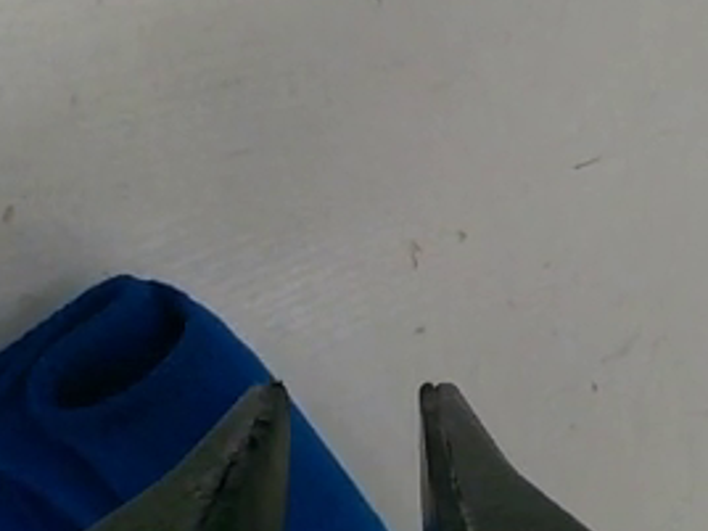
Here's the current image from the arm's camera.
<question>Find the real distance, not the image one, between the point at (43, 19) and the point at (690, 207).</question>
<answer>200 millimetres</answer>
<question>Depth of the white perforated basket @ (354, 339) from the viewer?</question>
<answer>not found</answer>
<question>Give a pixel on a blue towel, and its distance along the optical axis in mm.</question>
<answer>(54, 455), 206 millimetres</answer>
